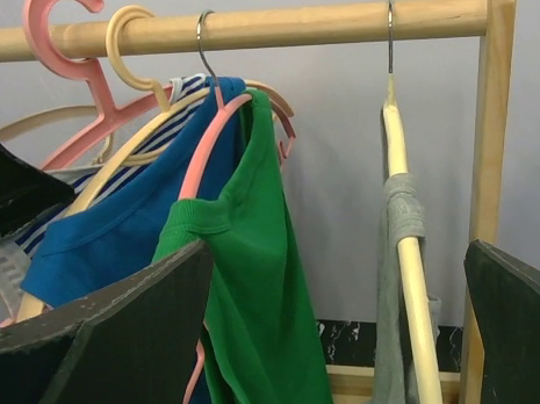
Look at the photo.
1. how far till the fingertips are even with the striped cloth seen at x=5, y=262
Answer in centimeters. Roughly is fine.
Roughly 8 cm
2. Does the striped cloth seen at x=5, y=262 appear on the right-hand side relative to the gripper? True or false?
False
